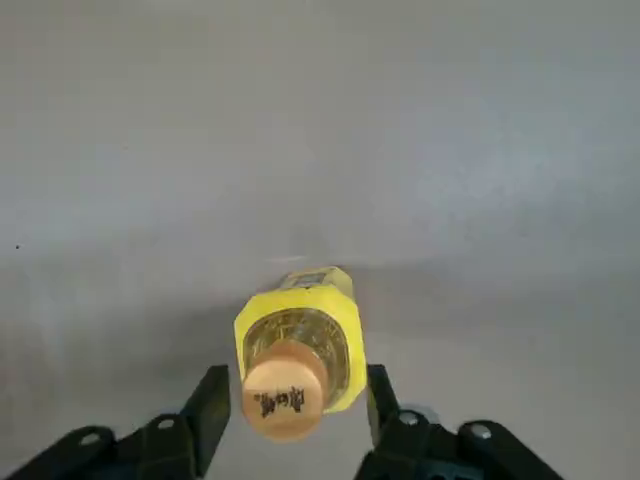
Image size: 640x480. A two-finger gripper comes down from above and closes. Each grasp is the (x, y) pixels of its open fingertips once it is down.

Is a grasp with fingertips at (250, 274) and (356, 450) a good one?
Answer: Yes

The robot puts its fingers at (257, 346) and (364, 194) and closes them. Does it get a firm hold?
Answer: No

